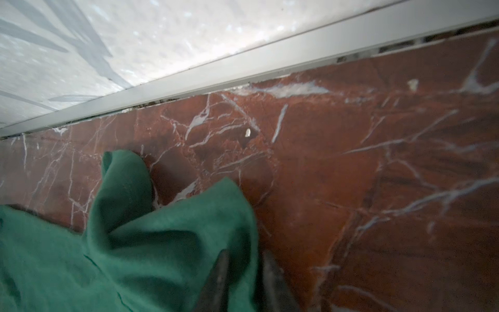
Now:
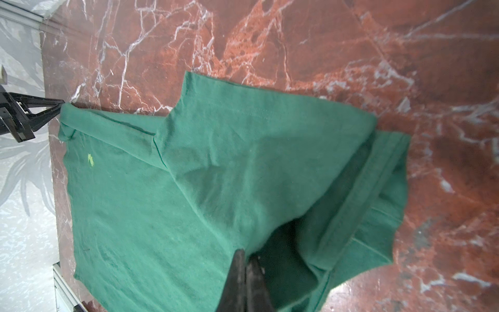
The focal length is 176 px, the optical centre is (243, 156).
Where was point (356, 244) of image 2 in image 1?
out of view
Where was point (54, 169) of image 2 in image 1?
out of view
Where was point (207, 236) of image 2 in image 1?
out of view
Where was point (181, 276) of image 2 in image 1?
out of view
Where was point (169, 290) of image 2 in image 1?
out of view
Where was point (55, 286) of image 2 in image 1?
out of view
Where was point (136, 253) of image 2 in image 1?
out of view
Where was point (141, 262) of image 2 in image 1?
out of view
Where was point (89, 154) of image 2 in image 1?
out of view
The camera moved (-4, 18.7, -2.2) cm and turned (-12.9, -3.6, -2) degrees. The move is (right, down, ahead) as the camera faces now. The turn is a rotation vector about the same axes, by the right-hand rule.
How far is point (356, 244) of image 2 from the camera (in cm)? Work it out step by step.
Same point in image 1: out of view, so can't triangulate
Depth by eye ≈ 13.1 cm
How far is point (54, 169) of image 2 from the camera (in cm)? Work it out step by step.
Same point in image 1: out of view, so can't triangulate
Depth by eye ≈ 51.0 cm
